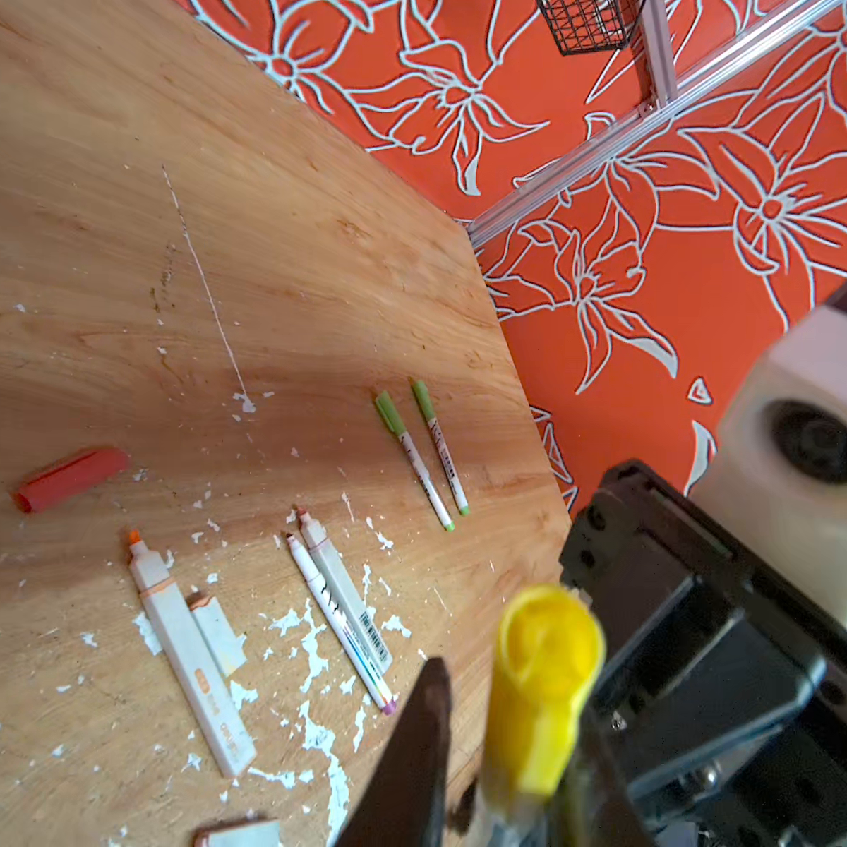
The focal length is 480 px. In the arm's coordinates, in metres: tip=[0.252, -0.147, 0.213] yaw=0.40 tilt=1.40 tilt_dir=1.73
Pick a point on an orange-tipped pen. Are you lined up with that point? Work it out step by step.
Orange-tipped pen: at (187, 646)
Where the gripper would land if lowered vertically: (31, 810)
Offset right in the picture ≈ 0.026 m
Offset up in the picture ≈ 0.061 m
Picture right, in the arm's axes = (cos(yaw), sin(yaw)) = (cos(0.40), sin(0.40)) = (0.921, 0.389)
Picture up, in the arm's axes = (-sin(yaw), cos(yaw)) = (-0.389, 0.921)
Move = offset right * picture right + offset up * picture up = 0.026 * (0.921, 0.389) + 0.061 * (-0.389, 0.921) = (0.000, 0.066) m
Goal = tip + move = (0.252, -0.147) + (0.000, 0.066) = (0.252, -0.081) m
Distance to move = sqrt(0.000^2 + 0.066^2) = 0.066 m
Lined up (within 0.02 m)? 0.066 >= 0.02, so no
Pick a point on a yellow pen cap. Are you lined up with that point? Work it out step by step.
Yellow pen cap: at (537, 675)
Where the gripper would land if lowered vertically: (31, 810)
Offset right in the picture ≈ -0.033 m (as if seen from straight overhead; perspective puts the point's pixel right of the landing spot)
Offset up in the picture ≈ -0.013 m (as if seen from straight overhead; perspective puts the point's pixel above the landing spot)
Picture right, in the arm's axes = (cos(yaw), sin(yaw)) = (cos(0.40), sin(0.40)) = (0.921, 0.389)
Picture up, in the arm's axes = (-sin(yaw), cos(yaw)) = (-0.389, 0.921)
Move = offset right * picture right + offset up * picture up = -0.033 * (0.921, 0.389) + (-0.013) * (-0.389, 0.921) = (-0.025, -0.025) m
Goal = tip + move = (0.252, -0.147) + (-0.025, -0.025) = (0.227, -0.172) m
Distance to move = sqrt((-0.025)^2 + (-0.025)^2) = 0.035 m
Lined up (within 0.02 m)? 0.035 >= 0.02, so no
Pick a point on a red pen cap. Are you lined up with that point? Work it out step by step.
Red pen cap: at (72, 476)
Where the gripper would land if lowered vertically: (31, 810)
Offset right in the picture ≈ -0.053 m (as if seen from straight overhead; perspective puts the point's pixel right of the landing spot)
Offset up in the picture ≈ 0.106 m
Picture right, in the arm's axes = (cos(yaw), sin(yaw)) = (cos(0.40), sin(0.40)) = (0.921, 0.389)
Picture up, in the arm's axes = (-sin(yaw), cos(yaw)) = (-0.389, 0.921)
Move = offset right * picture right + offset up * picture up = -0.053 * (0.921, 0.389) + 0.106 * (-0.389, 0.921) = (-0.090, 0.077) m
Goal = tip + move = (0.252, -0.147) + (-0.090, 0.077) = (0.162, -0.070) m
Distance to move = sqrt((-0.090)^2 + 0.077^2) = 0.118 m
Lined up (within 0.02 m)? 0.118 >= 0.02, so no
